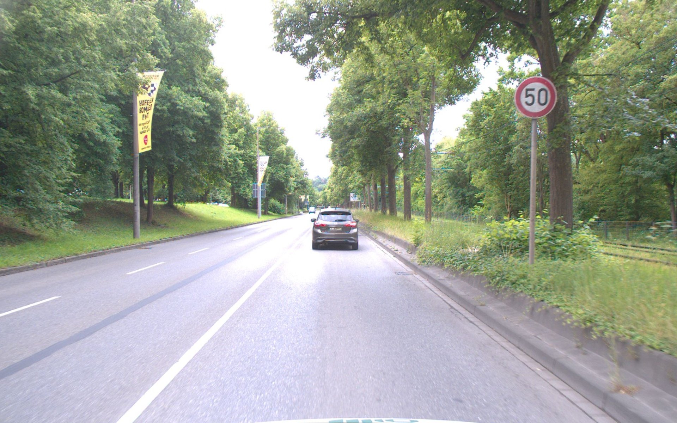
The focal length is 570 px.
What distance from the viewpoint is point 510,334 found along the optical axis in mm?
6953

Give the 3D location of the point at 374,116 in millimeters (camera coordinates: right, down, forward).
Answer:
(1839, -5254, 34262)

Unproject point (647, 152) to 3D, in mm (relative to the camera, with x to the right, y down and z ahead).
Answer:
(16058, -2828, 30145)

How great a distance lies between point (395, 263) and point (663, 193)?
24149 mm

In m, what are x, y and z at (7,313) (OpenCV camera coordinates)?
(-4.89, 1.46, 8.27)

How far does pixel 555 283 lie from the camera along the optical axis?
748cm

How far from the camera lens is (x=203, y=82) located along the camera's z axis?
3769 cm

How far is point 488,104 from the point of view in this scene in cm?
5656

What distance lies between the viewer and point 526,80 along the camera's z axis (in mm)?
8491

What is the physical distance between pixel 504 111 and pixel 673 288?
50999mm

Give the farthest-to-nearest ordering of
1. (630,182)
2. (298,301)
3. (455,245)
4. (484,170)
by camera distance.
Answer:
(484,170), (630,182), (455,245), (298,301)

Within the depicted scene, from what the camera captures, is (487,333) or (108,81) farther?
(108,81)

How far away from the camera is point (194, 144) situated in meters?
34.9

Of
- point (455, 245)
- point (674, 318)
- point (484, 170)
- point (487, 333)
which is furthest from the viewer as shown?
point (484, 170)

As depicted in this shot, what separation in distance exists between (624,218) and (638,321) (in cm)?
3490

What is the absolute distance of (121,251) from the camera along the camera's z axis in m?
21.5

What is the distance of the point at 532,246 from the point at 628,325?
20.7 ft

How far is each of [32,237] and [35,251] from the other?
5304 millimetres

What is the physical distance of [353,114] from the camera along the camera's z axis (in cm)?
3303

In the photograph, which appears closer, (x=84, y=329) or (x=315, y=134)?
(x=84, y=329)

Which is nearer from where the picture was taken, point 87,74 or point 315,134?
point 87,74

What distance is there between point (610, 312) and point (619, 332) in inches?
18.0

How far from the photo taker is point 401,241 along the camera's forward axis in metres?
21.3
